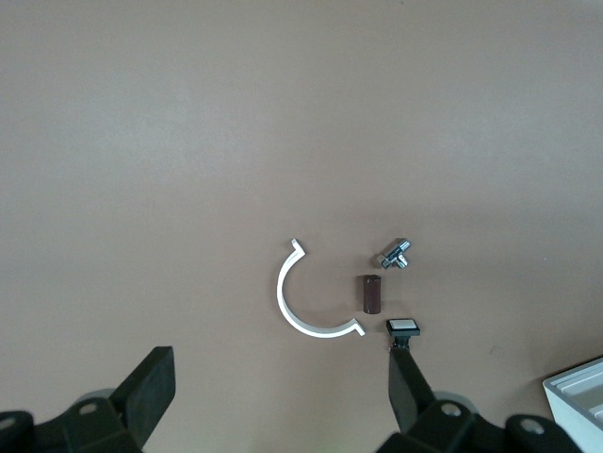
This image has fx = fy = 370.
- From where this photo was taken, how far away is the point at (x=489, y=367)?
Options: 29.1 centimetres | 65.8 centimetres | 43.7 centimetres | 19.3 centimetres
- 65.8 centimetres
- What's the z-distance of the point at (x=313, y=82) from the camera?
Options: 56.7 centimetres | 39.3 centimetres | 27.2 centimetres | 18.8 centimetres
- 56.7 centimetres
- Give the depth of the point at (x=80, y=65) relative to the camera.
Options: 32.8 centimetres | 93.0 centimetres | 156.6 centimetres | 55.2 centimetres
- 55.2 centimetres
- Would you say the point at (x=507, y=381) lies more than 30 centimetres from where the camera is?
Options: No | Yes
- Yes
